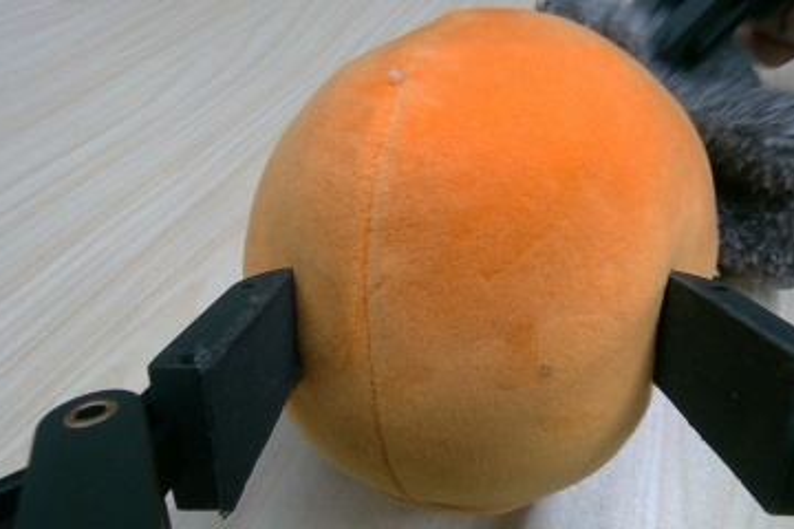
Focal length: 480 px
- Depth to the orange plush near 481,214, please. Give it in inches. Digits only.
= 3.1
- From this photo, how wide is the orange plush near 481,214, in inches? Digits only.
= 3.3
